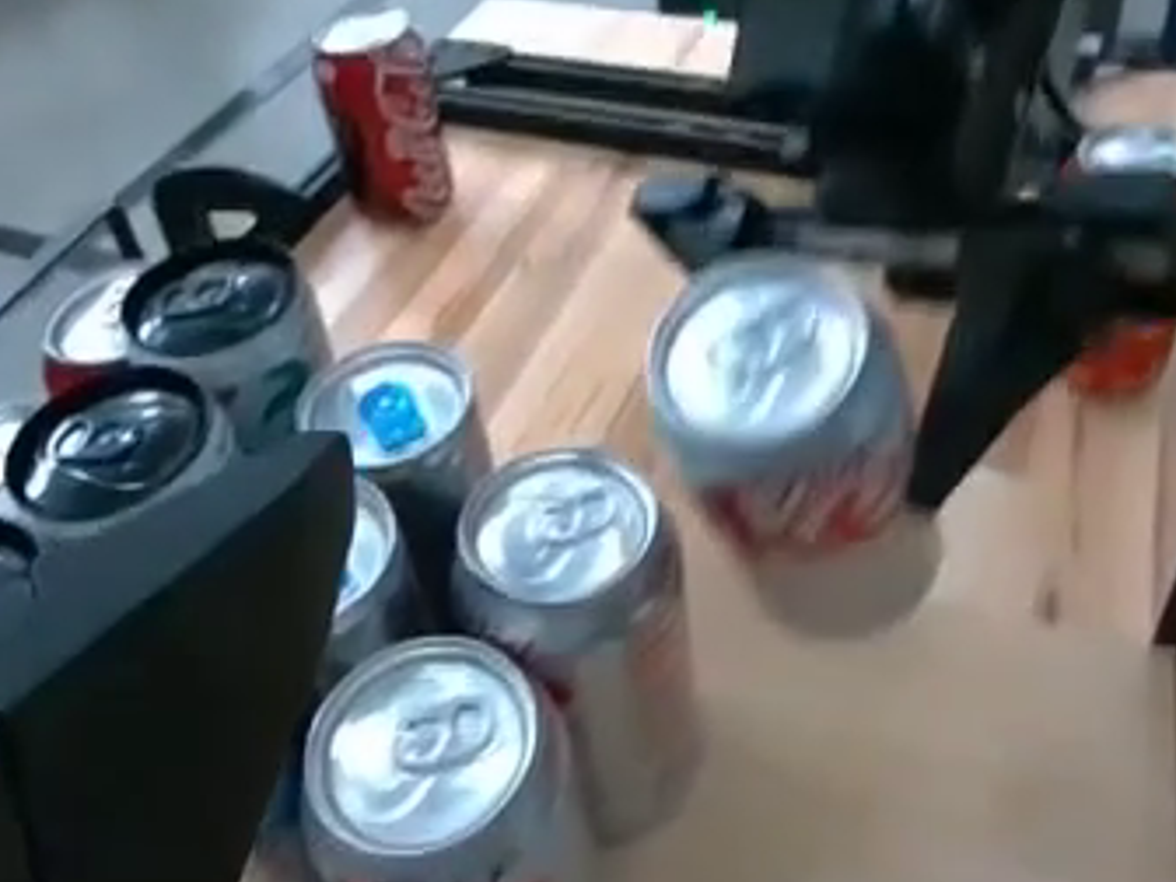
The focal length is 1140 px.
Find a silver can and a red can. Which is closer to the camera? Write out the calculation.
Silver can: pixel (222, 313), depth ≈ 34.1 cm
Red can: pixel (372, 54), depth ≈ 63.0 cm
Comparison: 34.1 < 63.0
Answer: silver can
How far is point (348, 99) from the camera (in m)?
0.647
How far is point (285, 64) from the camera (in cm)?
272.2
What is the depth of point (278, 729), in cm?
9.0
